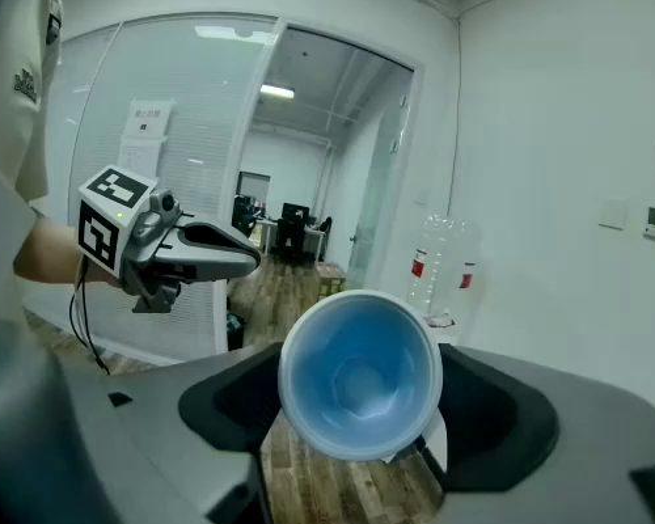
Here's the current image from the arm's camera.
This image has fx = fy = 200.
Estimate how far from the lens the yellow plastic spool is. I don't see any yellow plastic spool in this image.
Where in the image can you see the cup? (359, 372)
Tell me how far into the scene the spot at pixel (544, 269) sits, measured from the camera. 45.0 cm.
